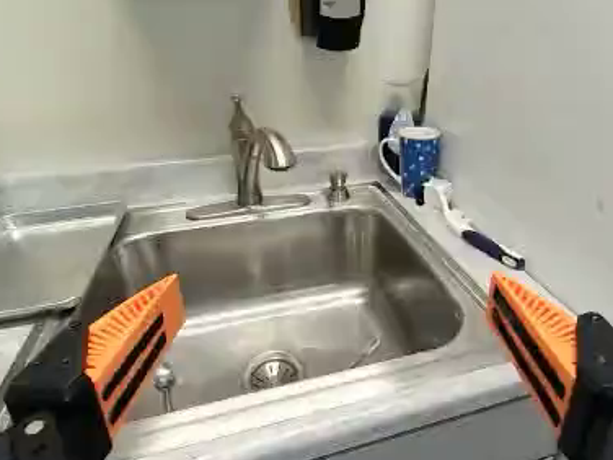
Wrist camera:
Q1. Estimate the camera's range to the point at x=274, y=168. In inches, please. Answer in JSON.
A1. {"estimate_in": 23.4}

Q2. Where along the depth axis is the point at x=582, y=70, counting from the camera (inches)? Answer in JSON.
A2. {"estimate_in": 17.8}

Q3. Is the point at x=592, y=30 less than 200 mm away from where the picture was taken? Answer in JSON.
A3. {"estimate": false}

